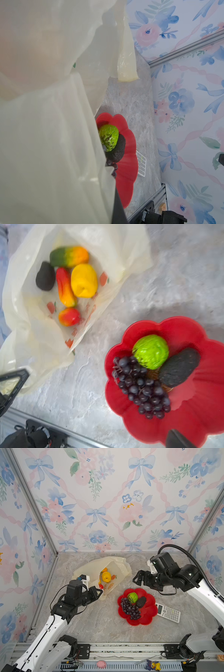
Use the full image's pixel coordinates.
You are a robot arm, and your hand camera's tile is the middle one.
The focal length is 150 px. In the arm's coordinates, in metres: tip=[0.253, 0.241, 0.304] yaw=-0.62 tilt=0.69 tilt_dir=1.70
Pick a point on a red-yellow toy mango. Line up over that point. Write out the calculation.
Red-yellow toy mango: pixel (65, 287)
Where the gripper would land: (153, 380)
Gap right in the picture ~ -0.238 m
Gap up in the picture ~ 0.234 m
Picture right, in the arm's axes = (cos(yaw), sin(yaw)) = (cos(-0.62), sin(-0.62)) = (0.814, -0.581)
Picture up, in the arm's axes = (-sin(yaw), cos(yaw)) = (0.581, 0.814)
Move = gap right * picture right + gap up * picture up = -0.238 * (0.814, -0.581) + 0.234 * (0.581, 0.814) = (-0.058, 0.329) m
Target = tip + move = (0.253, 0.241) + (-0.058, 0.329) = (0.195, 0.570) m
Length of the move = sqrt((-0.058)**2 + 0.329**2) = 0.334 m
Lined up before moving (within 0.02 m)? 0.334 >= 0.02, so no
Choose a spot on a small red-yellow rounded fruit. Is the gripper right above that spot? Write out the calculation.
Small red-yellow rounded fruit: pixel (69, 316)
Where the gripper would land: (153, 380)
Gap right in the picture ~ -0.225 m
Gap up in the picture ~ 0.155 m
Picture right, in the arm's axes = (cos(yaw), sin(yaw)) = (cos(-0.62), sin(-0.62)) = (0.814, -0.581)
Picture up, in the arm's axes = (-sin(yaw), cos(yaw)) = (0.581, 0.814)
Move = gap right * picture right + gap up * picture up = -0.225 * (0.814, -0.581) + 0.155 * (0.581, 0.814) = (-0.093, 0.257) m
Target = tip + move = (0.253, 0.241) + (-0.093, 0.257) = (0.160, 0.498) m
Length of the move = sqrt((-0.093)**2 + 0.257**2) = 0.273 m
Lined up (within 0.02 m)? 0.273 >= 0.02, so no
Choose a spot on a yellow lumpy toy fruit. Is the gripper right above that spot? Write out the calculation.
Yellow lumpy toy fruit: pixel (84, 280)
Where the gripper would land: (153, 380)
Gap right in the picture ~ -0.158 m
Gap up in the picture ~ 0.229 m
Picture right, in the arm's axes = (cos(yaw), sin(yaw)) = (cos(-0.62), sin(-0.62)) = (0.814, -0.581)
Picture up, in the arm's axes = (-sin(yaw), cos(yaw)) = (0.581, 0.814)
Move = gap right * picture right + gap up * picture up = -0.158 * (0.814, -0.581) + 0.229 * (0.581, 0.814) = (0.004, 0.278) m
Target = tip + move = (0.253, 0.241) + (0.004, 0.278) = (0.257, 0.519) m
Length of the move = sqrt(0.004**2 + 0.278**2) = 0.278 m
Lined up (within 0.02 m)? 0.278 >= 0.02, so no
